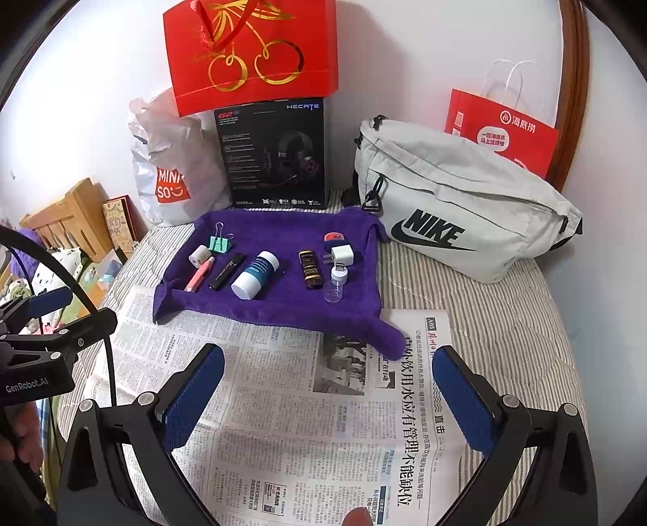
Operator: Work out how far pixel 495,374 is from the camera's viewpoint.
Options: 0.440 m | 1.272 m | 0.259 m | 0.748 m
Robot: 0.259 m
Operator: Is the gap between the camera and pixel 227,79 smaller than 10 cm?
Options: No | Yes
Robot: No
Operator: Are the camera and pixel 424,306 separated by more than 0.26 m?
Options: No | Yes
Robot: Yes
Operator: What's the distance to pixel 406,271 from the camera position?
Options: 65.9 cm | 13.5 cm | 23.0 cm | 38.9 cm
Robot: 38.9 cm
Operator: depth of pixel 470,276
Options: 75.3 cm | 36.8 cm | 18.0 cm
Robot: 36.8 cm
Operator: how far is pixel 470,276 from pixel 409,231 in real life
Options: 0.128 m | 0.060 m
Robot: 0.128 m
